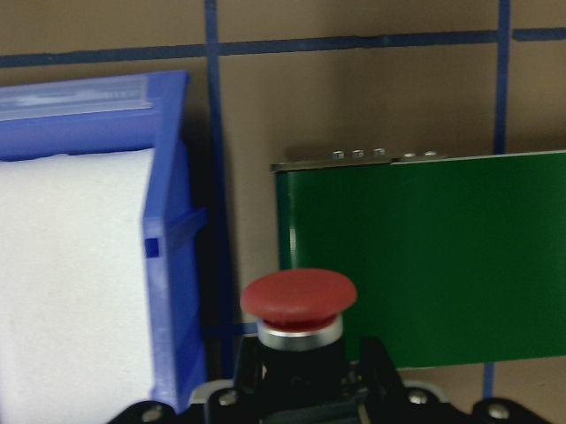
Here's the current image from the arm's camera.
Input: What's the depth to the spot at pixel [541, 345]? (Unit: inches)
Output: ~11.9in
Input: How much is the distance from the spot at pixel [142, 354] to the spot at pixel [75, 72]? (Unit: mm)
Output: ~237mm
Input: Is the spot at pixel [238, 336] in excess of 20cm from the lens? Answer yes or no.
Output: yes
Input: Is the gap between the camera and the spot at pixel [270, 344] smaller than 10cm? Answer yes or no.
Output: no
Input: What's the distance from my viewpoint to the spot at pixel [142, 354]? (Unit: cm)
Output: ~33.6cm
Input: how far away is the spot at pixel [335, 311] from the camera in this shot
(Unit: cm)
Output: ~14.2cm
